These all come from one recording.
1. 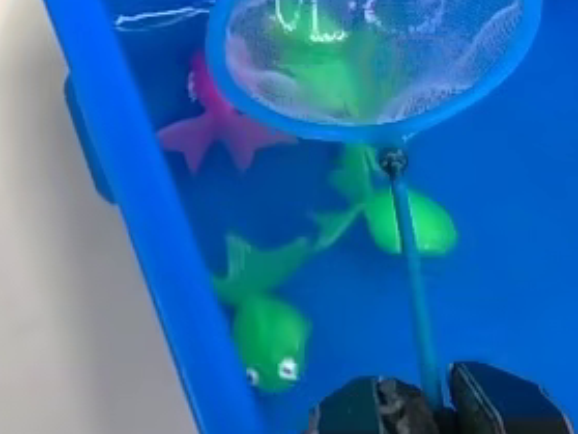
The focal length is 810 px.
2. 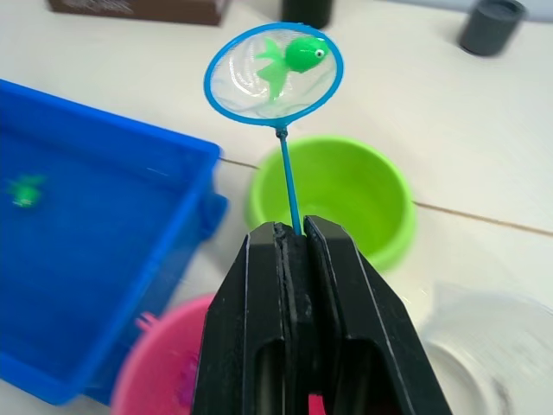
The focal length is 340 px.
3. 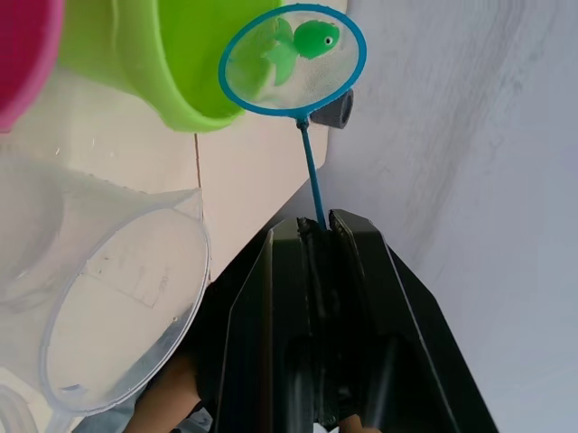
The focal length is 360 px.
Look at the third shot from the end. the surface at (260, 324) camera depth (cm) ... 19
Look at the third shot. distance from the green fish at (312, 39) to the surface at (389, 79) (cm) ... 51
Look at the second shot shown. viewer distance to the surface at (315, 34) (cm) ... 18
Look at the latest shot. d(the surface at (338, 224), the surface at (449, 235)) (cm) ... 74
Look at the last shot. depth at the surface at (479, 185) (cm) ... 67
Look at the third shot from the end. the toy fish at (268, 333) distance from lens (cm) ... 19
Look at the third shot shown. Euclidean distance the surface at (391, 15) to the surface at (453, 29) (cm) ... 10
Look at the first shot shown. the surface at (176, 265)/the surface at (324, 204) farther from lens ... surface at (324, 204)
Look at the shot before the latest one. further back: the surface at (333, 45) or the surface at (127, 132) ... surface at (127, 132)
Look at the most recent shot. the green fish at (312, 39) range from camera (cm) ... 18
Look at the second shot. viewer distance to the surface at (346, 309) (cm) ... 6
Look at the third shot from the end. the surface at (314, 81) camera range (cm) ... 18
